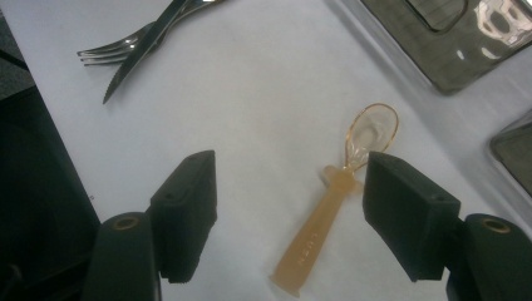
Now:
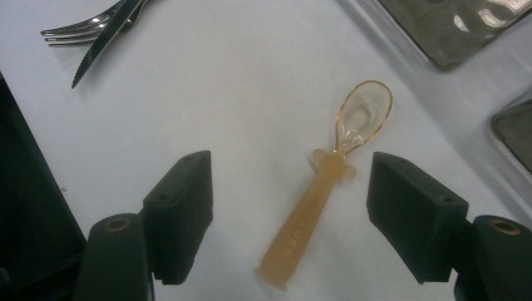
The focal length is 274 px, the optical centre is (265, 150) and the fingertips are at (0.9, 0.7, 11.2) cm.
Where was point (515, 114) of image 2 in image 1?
[512, 137]
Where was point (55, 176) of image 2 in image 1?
[84, 185]
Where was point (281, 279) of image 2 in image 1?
[294, 286]
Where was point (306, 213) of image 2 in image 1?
[318, 225]
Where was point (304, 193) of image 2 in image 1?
[315, 206]
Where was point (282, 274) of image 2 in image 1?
[295, 281]
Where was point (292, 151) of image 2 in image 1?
[305, 166]
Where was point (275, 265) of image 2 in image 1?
[288, 272]
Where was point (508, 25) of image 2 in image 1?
[504, 58]
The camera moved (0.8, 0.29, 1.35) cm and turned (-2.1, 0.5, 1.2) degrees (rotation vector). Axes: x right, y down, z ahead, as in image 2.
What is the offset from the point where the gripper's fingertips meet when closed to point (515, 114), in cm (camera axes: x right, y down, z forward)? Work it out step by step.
In image 1: (512, 137)
Lens distortion: small
Corrected for the turn = (512, 137) rotated by (2.1, -0.5, -1.2) degrees = (508, 122)
Disparity in y = 122 - 114 = 8 px, too small to triangulate
Depth by eye ≈ 15.1 cm
Right of the camera = (x - centre x) · depth / focal length = (515 - 265) · 15.1 / 274 = 13.8 cm
Down from the camera = (y - centre y) · depth / focal length = (114 - 150) · 15.1 / 274 = -2.0 cm
Offset = (right, down, depth) - fingertips = (13.8, -2.0, 15.1) - (0.9, 0.7, 11.2) = (12.9, -2.7, 3.9) cm
Is that point where the fingertips would close? no
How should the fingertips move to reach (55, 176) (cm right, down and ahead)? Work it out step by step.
In image 1: (84, 185)
Lens distortion: small
Corrected for the turn = (84, 185) rotated by (2.1, -0.5, -1.2) degrees = (82, 179)
Disparity in x = 82 - 55 = 27 px
Pixels from centre = 82 - 265 = -183 px
Depth = (focal length · move right - pixels from centre · move ahead) / disparity = (274 · 0.8 - (-183) · 1.35) / 27 = (219.2 - (-247.05)) / 27 = 466.25 / 27 = 17.3 cm
Right of the camera = (x - centre x) · depth / focal length = (55 - 265) · 17.3 / 274 = -13.3 cm
Down from the camera = (y - centre y) · depth / focal length = (176 - 150) · 17.3 / 274 = 1.6 cm
Offset = (right, down, depth) - fingertips = (-13.3, 1.6, 17.3) - (0.9, 0.7, 11.2) = (-14.2, 0.9, 6.1) cm
Is that point where the fingertips would close? no
